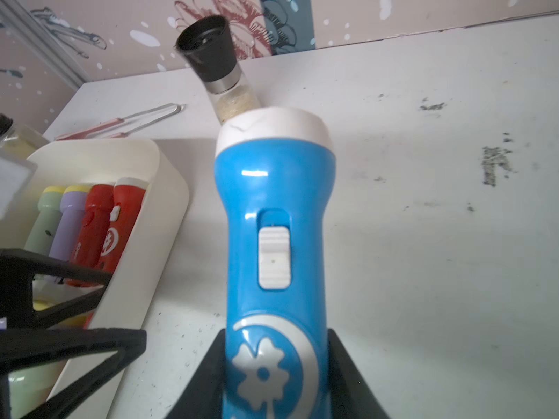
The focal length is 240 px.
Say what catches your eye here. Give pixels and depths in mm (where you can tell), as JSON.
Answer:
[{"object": "cream storage box", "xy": [167, 189]}, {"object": "blue flashlight", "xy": [274, 236], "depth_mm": 71}]

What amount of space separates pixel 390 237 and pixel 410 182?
0.210ft

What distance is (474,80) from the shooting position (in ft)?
0.943

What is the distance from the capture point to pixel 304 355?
6.5 cm

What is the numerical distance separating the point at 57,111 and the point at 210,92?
590 mm

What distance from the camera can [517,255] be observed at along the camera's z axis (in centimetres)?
19.9

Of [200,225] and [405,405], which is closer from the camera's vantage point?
[405,405]

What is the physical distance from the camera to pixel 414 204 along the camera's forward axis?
24.0 centimetres

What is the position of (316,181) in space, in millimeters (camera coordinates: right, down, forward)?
(12, -9, 76)

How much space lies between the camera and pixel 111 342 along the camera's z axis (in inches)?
5.27

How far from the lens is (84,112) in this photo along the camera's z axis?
0.524 metres

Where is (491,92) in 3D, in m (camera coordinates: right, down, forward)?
(0.246, -0.127, 0.275)

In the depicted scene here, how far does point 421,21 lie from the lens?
36.5 centimetres

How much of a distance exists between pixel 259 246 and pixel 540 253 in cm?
25.4

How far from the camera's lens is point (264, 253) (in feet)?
0.231

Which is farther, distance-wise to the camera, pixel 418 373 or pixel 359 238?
pixel 359 238

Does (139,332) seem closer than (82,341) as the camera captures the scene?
No

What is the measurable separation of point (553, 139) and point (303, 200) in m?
0.312
